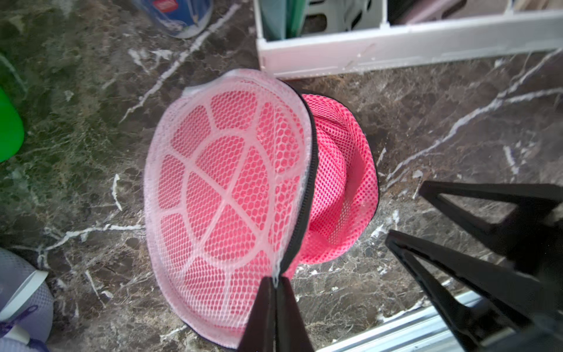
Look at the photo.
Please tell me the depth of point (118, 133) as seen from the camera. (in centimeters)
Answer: 22.0 centimeters
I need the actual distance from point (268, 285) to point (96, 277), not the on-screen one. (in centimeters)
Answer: 29.6 centimeters
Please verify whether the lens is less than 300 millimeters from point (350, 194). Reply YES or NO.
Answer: YES
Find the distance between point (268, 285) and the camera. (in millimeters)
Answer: 85 millimeters
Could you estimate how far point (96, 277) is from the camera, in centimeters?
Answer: 25.5 centimeters
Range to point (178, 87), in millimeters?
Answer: 212 millimeters
